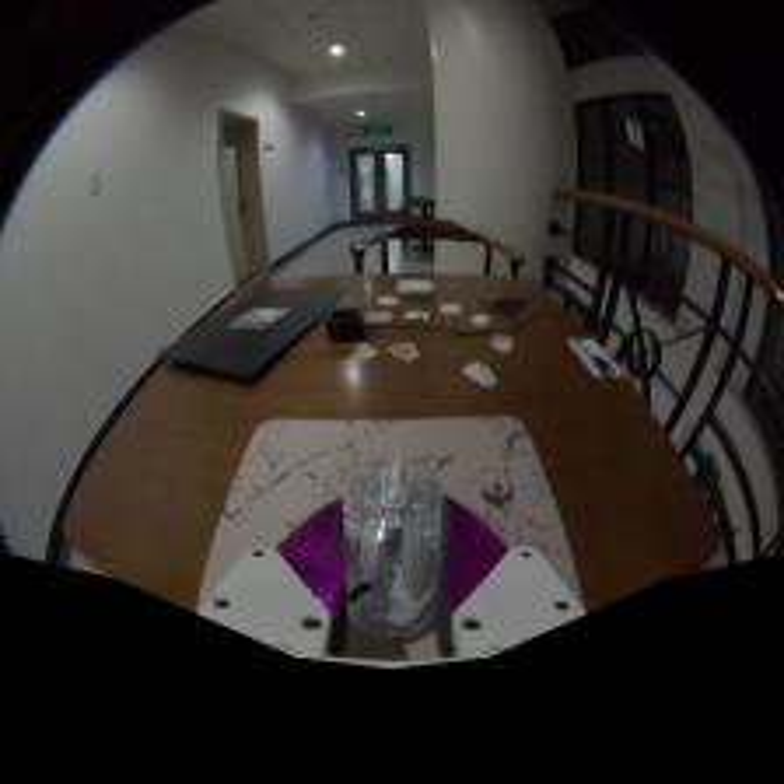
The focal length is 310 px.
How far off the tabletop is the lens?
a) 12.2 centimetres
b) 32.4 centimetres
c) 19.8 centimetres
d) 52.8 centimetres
c)
